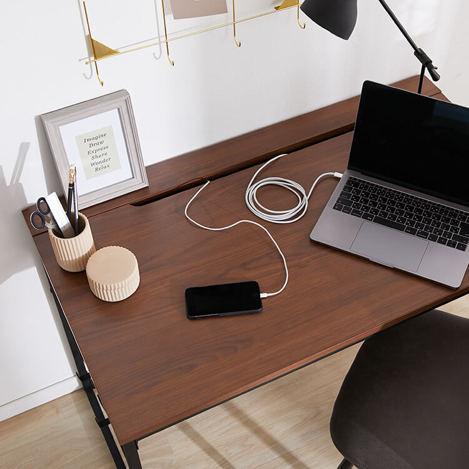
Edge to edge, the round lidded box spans 0.09 meters.
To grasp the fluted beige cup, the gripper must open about 0.08 meters.
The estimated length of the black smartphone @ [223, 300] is 0.13 meters.
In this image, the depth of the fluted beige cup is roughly 1.54 meters.
